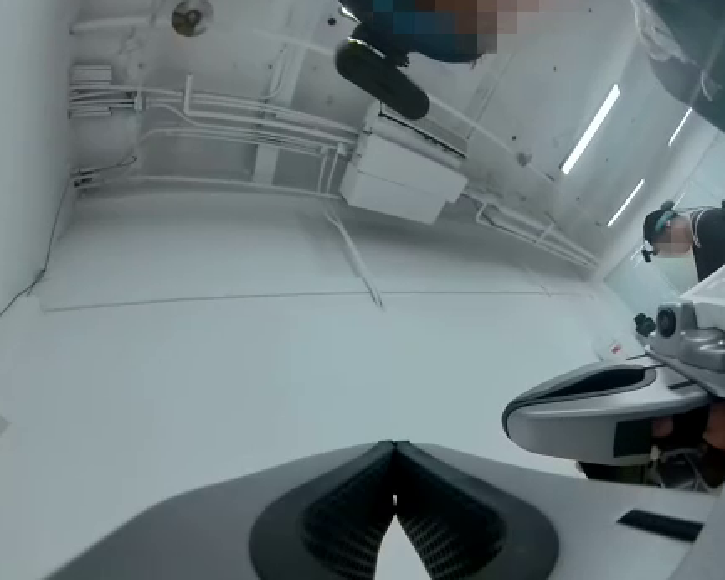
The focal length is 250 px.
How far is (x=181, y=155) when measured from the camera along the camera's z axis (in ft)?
4.812

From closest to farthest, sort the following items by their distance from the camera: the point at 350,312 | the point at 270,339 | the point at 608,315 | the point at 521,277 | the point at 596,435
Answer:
the point at 596,435, the point at 270,339, the point at 350,312, the point at 521,277, the point at 608,315

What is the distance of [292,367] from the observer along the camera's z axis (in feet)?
3.139

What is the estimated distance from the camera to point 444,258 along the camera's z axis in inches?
86.57

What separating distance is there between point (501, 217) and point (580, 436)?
2.765 m

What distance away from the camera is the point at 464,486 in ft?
0.174

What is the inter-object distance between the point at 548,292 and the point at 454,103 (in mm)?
2428

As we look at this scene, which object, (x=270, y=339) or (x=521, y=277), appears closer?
(x=270, y=339)

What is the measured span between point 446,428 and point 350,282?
36.62 inches

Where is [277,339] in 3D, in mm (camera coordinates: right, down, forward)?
(-362, 203, 1034)

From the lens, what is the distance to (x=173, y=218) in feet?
4.508

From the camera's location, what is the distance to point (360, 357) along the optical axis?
3.601 ft

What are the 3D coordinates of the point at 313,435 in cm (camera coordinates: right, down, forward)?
(-17.6, 49.3, 78.4)

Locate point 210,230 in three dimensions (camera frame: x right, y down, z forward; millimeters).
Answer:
(-908, -364, 1410)

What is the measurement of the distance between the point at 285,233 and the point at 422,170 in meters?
1.115

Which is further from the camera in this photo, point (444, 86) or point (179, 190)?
point (444, 86)

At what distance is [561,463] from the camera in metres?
0.911

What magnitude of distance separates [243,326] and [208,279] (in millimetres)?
335

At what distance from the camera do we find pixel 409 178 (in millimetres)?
1840

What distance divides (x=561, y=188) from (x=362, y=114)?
349.8cm

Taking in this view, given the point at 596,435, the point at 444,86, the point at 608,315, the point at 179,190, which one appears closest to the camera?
the point at 596,435

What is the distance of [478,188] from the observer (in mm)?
2280

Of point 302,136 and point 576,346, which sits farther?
point 576,346
